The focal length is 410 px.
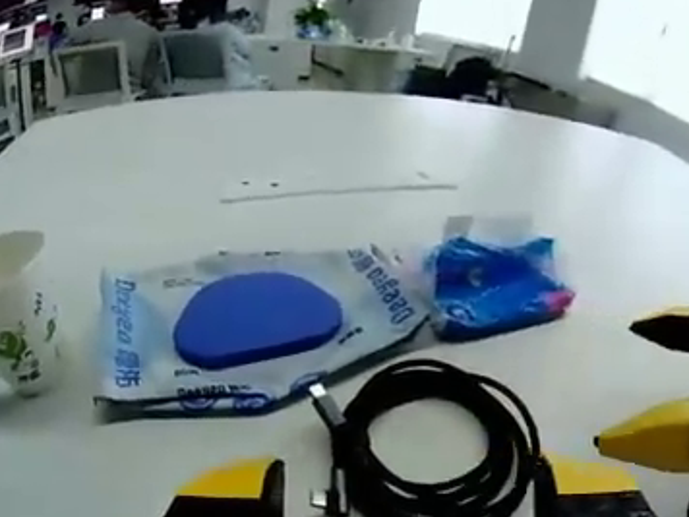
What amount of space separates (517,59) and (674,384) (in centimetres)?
328.5

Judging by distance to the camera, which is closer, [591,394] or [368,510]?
[368,510]

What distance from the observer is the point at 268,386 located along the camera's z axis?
0.22 m

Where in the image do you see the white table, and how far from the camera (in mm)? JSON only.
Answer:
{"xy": [320, 142], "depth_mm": 611}

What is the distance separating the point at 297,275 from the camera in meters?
0.30

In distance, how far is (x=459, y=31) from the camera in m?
3.49

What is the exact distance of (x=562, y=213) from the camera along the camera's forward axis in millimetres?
493

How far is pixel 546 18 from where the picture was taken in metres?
2.46

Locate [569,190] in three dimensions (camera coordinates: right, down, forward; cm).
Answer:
(35.9, -11.6, 58.5)

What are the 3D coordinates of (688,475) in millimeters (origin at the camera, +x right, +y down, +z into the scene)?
(224, 141, 171)

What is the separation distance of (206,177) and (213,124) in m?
0.23

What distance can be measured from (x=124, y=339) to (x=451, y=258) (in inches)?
8.99

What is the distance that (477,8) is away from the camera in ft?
10.54

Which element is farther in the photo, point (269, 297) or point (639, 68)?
point (639, 68)

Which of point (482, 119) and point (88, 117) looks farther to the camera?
point (482, 119)

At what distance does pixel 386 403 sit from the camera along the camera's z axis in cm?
22.1

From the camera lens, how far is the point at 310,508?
0.553ft

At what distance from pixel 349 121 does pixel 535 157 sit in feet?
1.17
